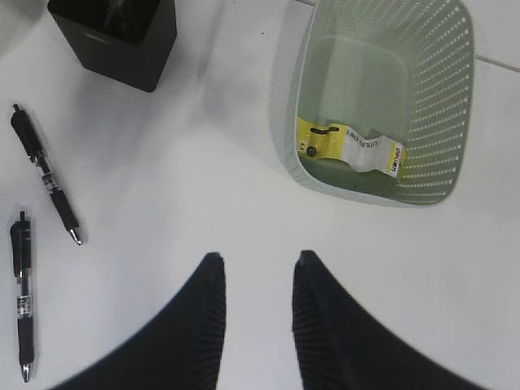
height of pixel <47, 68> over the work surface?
0.0 centimetres
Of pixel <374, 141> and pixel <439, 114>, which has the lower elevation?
Pixel <374, 141>
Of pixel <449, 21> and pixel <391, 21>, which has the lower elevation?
Pixel <391, 21>
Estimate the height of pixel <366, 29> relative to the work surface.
1.7 centimetres
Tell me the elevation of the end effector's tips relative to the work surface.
27.8 centimetres
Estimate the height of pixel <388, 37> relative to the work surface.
1.6 centimetres
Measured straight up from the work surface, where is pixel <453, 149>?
7.7 centimetres
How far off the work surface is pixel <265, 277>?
0.0 centimetres
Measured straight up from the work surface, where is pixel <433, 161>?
5.2 centimetres
